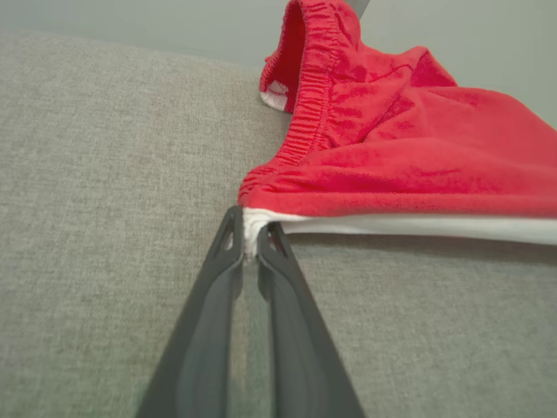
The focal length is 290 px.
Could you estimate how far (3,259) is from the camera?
85 mm

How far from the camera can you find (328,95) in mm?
149

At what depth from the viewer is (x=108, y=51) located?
0.556 ft

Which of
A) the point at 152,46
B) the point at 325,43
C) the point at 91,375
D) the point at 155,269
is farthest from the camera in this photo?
the point at 152,46

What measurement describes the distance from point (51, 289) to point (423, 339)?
141 mm

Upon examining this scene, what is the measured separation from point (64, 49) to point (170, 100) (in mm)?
84

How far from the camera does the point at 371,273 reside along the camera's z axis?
13.1 cm

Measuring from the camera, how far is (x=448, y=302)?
0.445 ft

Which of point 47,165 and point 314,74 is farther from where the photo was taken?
point 314,74

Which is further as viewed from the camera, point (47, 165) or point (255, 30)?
point (255, 30)

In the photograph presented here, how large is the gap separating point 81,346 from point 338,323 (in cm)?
9.0

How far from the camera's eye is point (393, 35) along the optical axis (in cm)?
48.6

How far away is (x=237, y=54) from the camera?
46.9cm

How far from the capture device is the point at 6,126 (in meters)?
0.113

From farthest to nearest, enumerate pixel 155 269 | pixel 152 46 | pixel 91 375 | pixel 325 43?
pixel 152 46 → pixel 325 43 → pixel 155 269 → pixel 91 375

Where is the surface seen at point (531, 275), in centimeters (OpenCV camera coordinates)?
(13.3, 3.5, 16.3)

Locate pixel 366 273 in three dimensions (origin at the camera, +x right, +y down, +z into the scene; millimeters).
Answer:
(38, 28, 130)

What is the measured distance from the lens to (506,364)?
128 mm

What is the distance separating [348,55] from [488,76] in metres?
0.586

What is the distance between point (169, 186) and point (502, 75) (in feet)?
2.317

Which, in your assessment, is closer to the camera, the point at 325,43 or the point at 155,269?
the point at 155,269

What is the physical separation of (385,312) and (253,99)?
14.1cm

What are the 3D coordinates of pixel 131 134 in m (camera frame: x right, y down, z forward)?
(-0.073, -0.037, 0.132)
